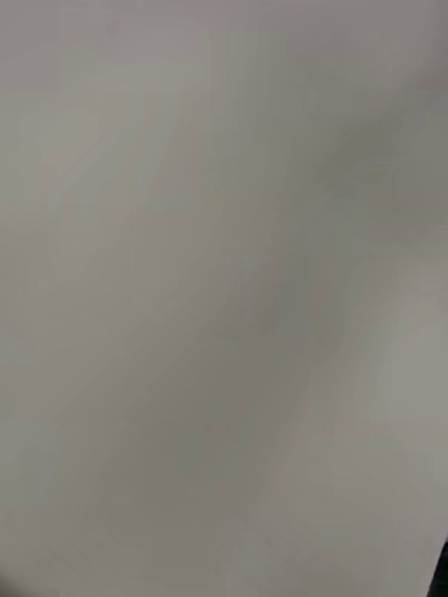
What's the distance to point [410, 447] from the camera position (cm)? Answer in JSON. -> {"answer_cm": 44.6}
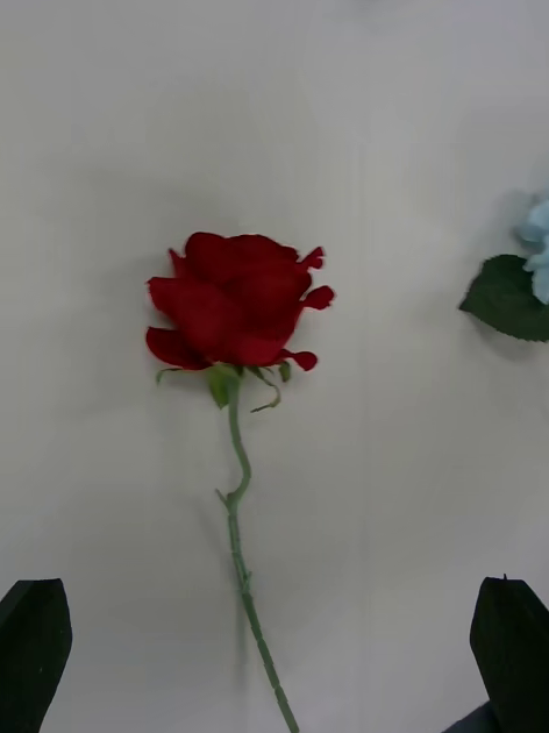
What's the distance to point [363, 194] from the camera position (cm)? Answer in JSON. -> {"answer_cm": 29.6}
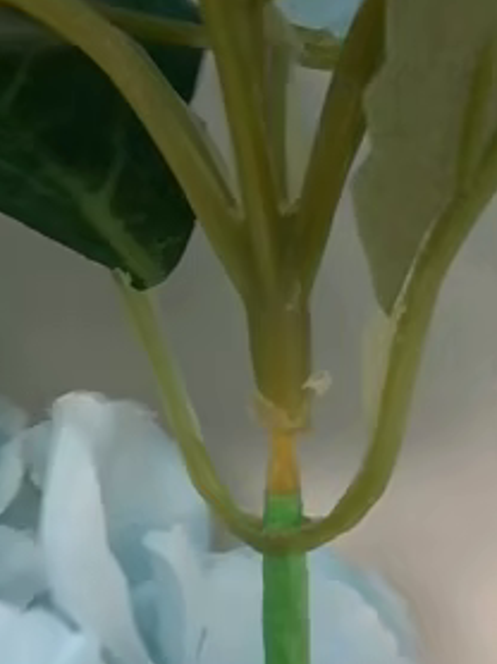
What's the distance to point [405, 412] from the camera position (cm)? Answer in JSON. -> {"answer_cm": 15.0}
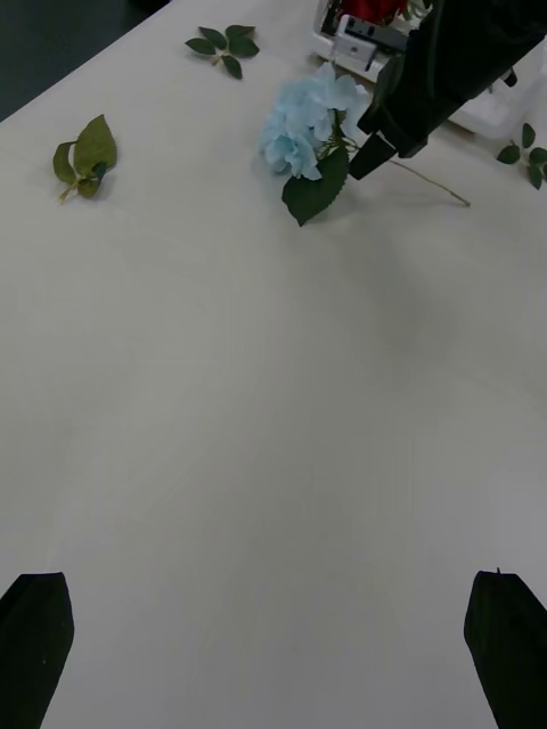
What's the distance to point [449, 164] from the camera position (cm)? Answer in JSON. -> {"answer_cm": 67.4}
